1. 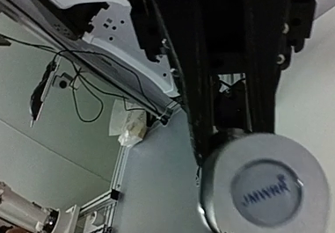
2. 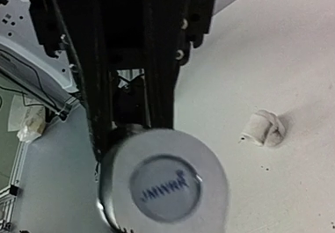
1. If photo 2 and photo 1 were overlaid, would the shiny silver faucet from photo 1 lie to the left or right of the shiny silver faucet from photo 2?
right
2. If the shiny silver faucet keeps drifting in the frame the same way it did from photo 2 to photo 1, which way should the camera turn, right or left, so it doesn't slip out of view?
right
